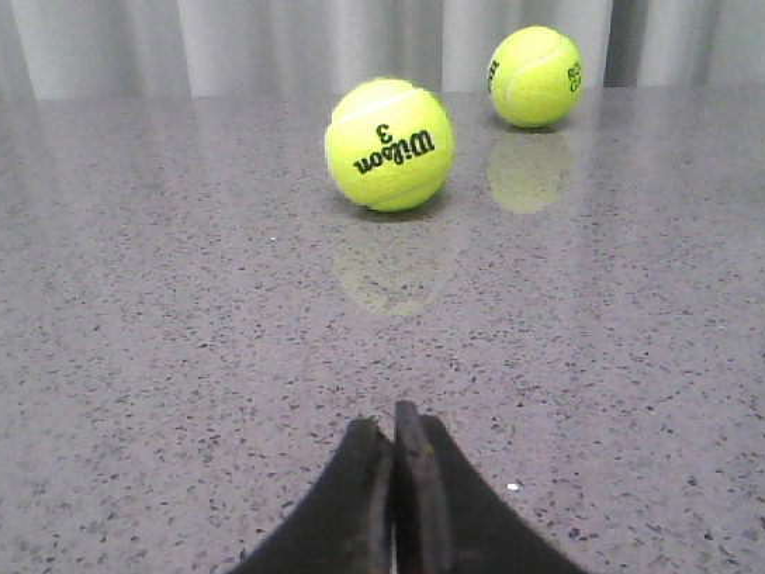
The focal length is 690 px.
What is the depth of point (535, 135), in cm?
49.4
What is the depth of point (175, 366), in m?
0.25
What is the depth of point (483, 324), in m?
0.27
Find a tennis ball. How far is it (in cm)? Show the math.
Pixel: (387, 139)
Edge pixels: (389, 79), (389, 210)
Span in the image = 210 − 79 = 131 px
True span ≈ 6.7 cm
Distance = focal length × true span / span in the image = 690 × 6.7 / 131 = 35.3 cm
